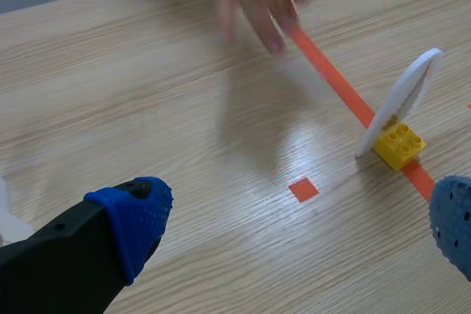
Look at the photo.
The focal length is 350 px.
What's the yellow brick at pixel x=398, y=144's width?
Looks like 3.4 centimetres.

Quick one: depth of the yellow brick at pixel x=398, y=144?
Roughly 30.6 centimetres.

